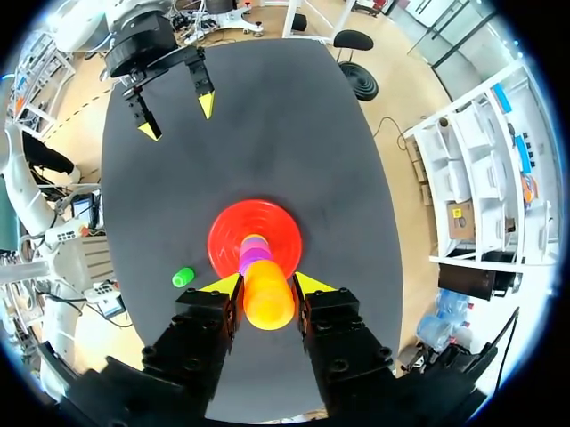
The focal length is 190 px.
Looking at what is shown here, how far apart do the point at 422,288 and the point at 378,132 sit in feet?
4.442

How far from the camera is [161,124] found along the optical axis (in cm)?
34.1

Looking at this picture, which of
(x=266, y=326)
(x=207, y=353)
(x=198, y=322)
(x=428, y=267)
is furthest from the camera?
(x=428, y=267)

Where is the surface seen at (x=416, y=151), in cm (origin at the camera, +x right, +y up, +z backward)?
(117.5, 46.5, -118.3)

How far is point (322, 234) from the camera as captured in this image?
1.163 feet

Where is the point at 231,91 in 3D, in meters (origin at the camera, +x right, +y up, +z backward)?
(-0.098, 0.265, -0.361)

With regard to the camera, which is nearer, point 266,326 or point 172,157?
point 266,326

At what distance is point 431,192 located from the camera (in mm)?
1105

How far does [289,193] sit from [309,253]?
122 mm

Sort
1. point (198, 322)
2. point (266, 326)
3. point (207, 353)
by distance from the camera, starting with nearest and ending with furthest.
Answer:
point (207, 353) → point (198, 322) → point (266, 326)

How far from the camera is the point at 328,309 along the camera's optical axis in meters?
0.092

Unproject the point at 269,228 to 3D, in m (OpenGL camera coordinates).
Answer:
(-0.009, -0.035, -0.325)

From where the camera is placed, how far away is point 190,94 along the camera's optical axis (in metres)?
0.352

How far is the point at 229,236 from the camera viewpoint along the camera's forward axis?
12.45 inches

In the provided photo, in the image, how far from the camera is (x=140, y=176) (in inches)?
12.97

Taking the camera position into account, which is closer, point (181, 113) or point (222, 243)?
point (222, 243)

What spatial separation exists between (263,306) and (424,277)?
171.5cm

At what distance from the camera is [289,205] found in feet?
1.159

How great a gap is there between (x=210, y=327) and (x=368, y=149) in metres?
0.434

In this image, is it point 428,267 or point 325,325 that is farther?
point 428,267

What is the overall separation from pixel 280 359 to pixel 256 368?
6.4 centimetres

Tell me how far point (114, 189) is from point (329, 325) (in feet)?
1.568

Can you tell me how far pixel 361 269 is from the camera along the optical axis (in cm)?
35.5
